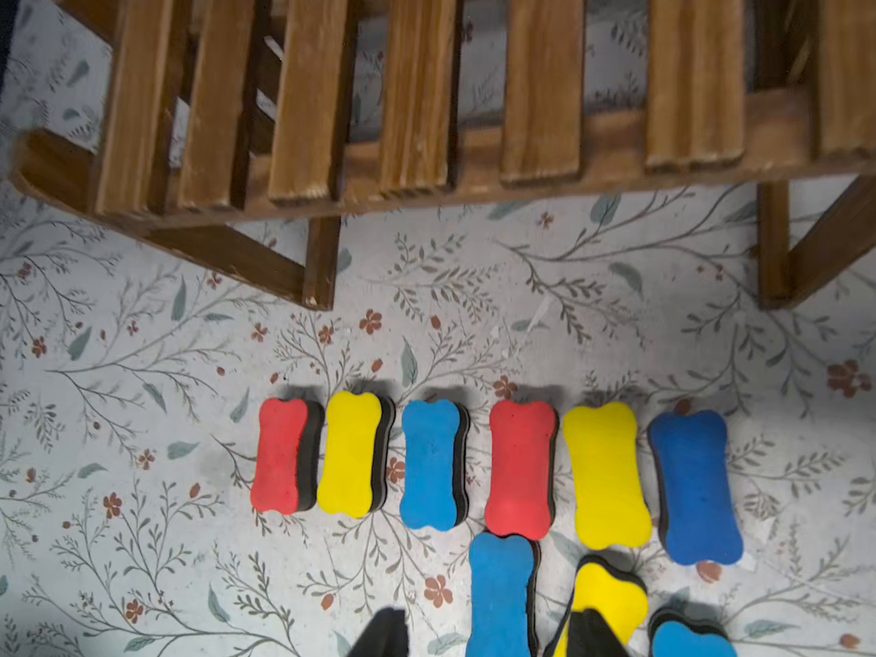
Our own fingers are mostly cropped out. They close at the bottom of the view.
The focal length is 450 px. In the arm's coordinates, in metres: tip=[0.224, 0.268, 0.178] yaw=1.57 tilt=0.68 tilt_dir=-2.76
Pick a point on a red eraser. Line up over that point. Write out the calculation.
Red eraser: at (521, 425)
Where the gripper would land: (574, 526)
Gap right in the picture ≈ -0.028 m
Gap up in the picture ≈ 0.050 m
Picture right, in the arm's axes = (cos(yaw), sin(yaw)) = (cos(1.57), sin(1.57)) = (0.001, 1.000)
Picture up, in the arm's axes = (-sin(yaw), cos(yaw)) = (-1.000, 0.001)
Move = gap right × picture right + gap up × picture up = -0.028 × (0.001, 1.000) + 0.050 × (-1.000, 0.001) = (-0.050, -0.028) m
New position = tip + move = (0.224, 0.268) + (-0.050, -0.028) = (0.174, 0.240) m
Length of the move = √((-0.050)² + (-0.028)²) = 0.057 m
Lined up to begin with (within 0.02 m)? 0.057 ≥ 0.02, so no
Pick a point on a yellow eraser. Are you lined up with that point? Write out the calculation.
Yellow eraser: at (601, 431)
Where the gripper would land: (574, 526)
Gap right in the picture ≈ 0.015 m
Gap up in the picture ≈ 0.047 m
Picture right, in the arm's axes = (cos(yaw), sin(yaw)) = (cos(1.57), sin(1.57)) = (0.001, 1.000)
Picture up, in the arm's axes = (-sin(yaw), cos(yaw)) = (-1.000, 0.001)
Move = gap right × picture right + gap up × picture up = 0.015 × (0.001, 1.000) + 0.047 × (-1.000, 0.001) = (-0.047, 0.015) m
New position = tip + move = (0.224, 0.268) + (-0.047, 0.015) = (0.177, 0.283) m
Length of the move = √((-0.047)² + 0.015²) = 0.049 m
Lined up (within 0.02 m)? 0.049 ≥ 0.02, so no
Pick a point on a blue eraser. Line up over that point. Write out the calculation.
Blue eraser: at (698, 527)
Where the gripper would land: (574, 526)
Gap right in the picture ≈ 0.061 m
Gap up in the picture ≈ 0.002 m
Picture right, in the arm's axes = (cos(yaw), sin(yaw)) = (cos(1.57), sin(1.57)) = (0.001, 1.000)
Picture up, in the arm's axes = (-sin(yaw), cos(yaw)) = (-1.000, 0.001)
Move = gap right × picture right + gap up × picture up = 0.061 × (0.001, 1.000) + 0.002 × (-1.000, 0.001) = (-0.002, 0.061) m
New position = tip + move = (0.224, 0.268) + (-0.002, 0.061) = (0.222, 0.329) m
Length of the move = √((-0.002)² + 0.061²) = 0.061 m
Lined up to begin with (within 0.02 m)? 0.061 ≥ 0.02, so no
